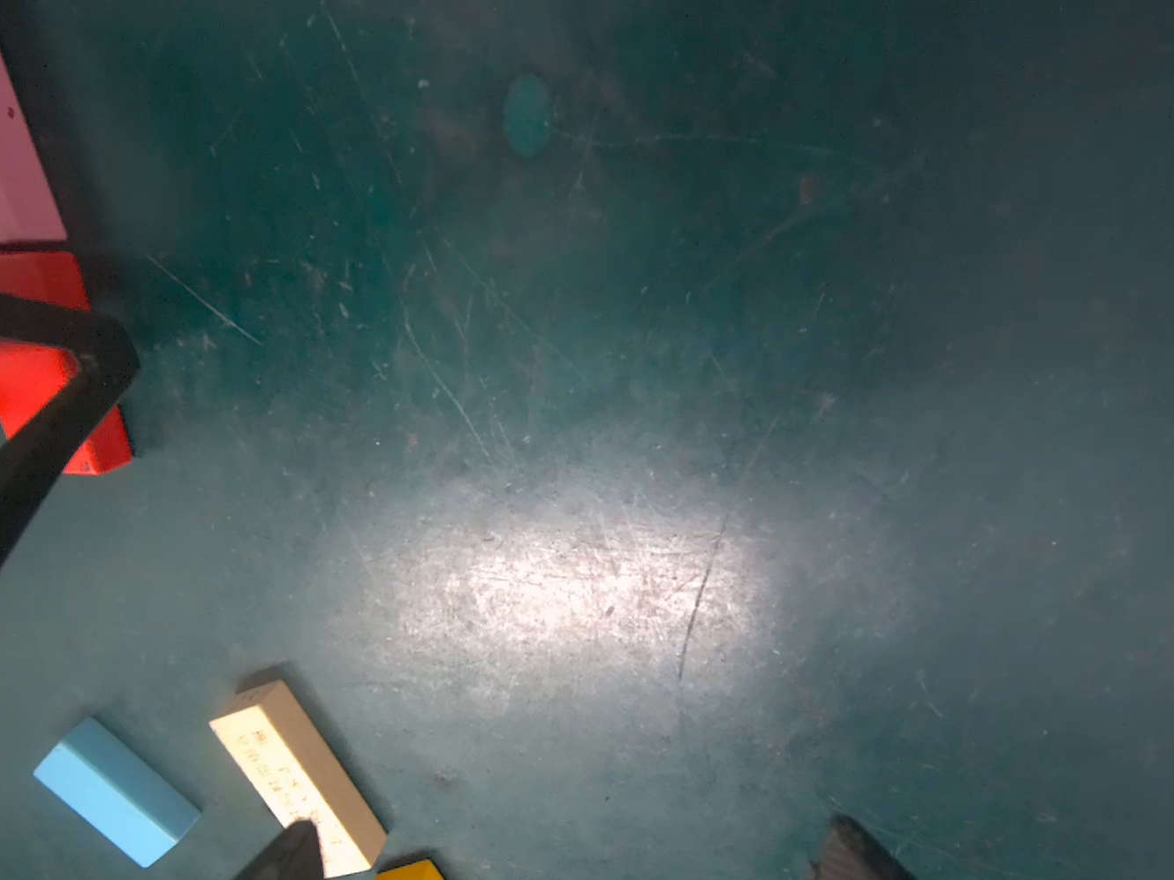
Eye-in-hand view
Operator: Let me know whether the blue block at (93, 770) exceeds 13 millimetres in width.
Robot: Yep.
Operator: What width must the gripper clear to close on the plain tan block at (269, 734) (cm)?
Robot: Approx. 3.0 centimetres.
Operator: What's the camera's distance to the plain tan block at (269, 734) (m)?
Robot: Approx. 0.211 metres.
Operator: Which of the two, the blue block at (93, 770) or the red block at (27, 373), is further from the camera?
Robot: The blue block.
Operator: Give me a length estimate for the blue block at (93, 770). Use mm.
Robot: Approx. 59 millimetres.
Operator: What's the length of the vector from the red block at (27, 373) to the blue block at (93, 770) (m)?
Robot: Approx. 0.156 metres.
